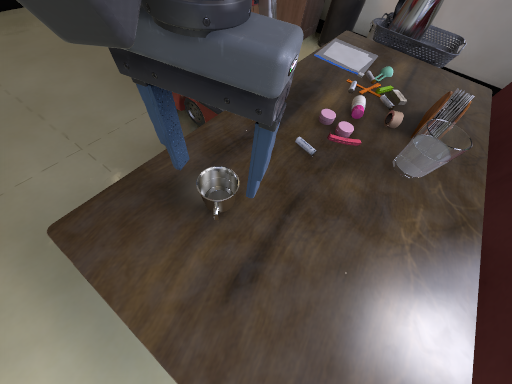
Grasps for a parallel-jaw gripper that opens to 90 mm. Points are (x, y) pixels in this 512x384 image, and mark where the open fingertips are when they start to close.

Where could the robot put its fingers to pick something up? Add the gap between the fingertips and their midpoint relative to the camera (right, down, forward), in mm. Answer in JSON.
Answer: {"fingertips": [[315, 114], [337, 124]], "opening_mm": 56, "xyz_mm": [169, -175, 470]}

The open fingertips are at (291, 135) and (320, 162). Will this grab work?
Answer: Yes

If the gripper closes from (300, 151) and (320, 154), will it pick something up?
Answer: No

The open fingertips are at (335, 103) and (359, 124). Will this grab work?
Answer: No

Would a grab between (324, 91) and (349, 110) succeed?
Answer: No

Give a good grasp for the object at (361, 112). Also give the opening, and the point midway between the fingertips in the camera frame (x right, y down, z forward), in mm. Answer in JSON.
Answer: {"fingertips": [[346, 107], [365, 112]], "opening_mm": 50, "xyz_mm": [255, -209, 499]}

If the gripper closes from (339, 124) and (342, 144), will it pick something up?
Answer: Yes

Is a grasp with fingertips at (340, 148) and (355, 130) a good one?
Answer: No

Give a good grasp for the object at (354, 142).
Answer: [[325, 132], [363, 142]]

